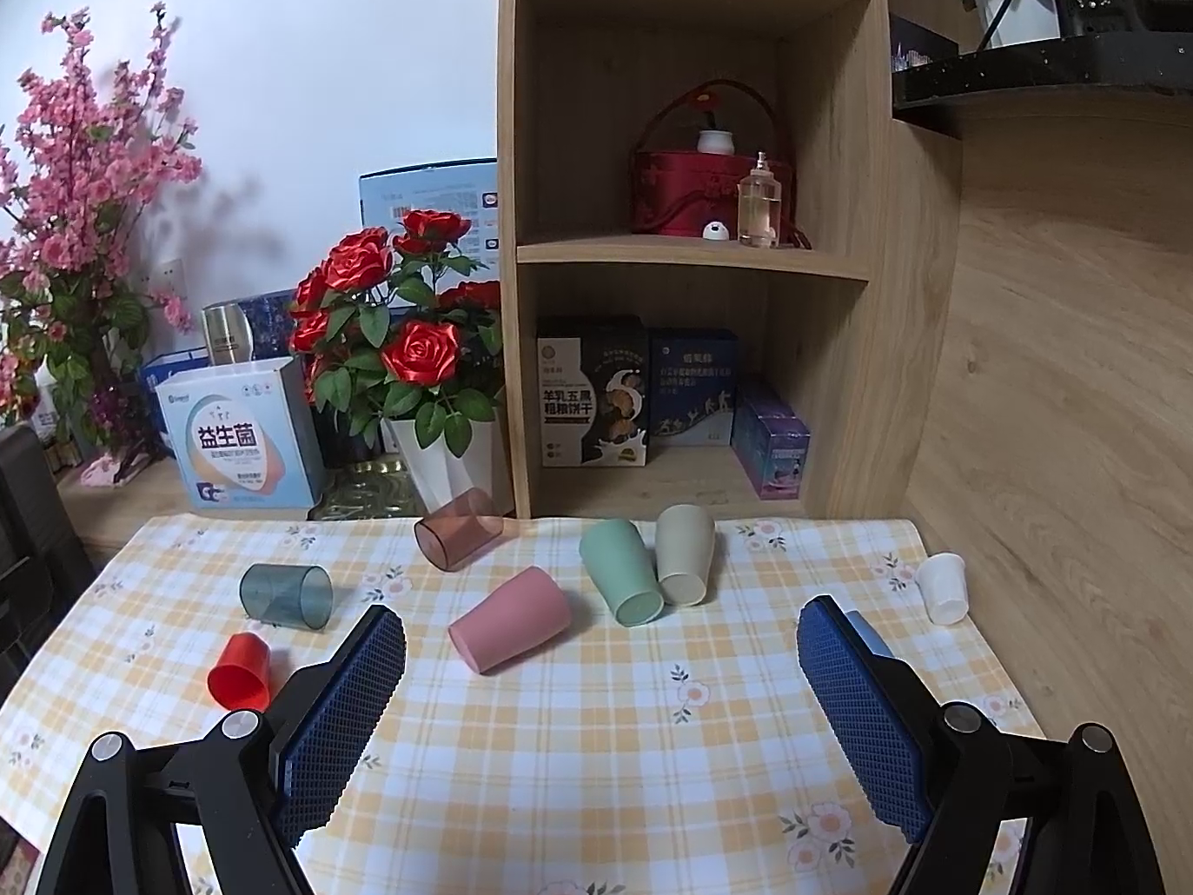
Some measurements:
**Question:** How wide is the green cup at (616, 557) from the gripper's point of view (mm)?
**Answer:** Roughly 63 mm.

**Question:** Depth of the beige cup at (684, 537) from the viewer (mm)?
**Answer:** Close to 583 mm.

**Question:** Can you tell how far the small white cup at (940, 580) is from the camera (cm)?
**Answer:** 51.5 cm, roughly.

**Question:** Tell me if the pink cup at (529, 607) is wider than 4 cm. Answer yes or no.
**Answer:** Yes.

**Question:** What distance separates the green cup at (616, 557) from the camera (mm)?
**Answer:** Estimated at 554 mm.

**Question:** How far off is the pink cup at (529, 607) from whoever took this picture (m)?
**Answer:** Depth: 0.487 m.

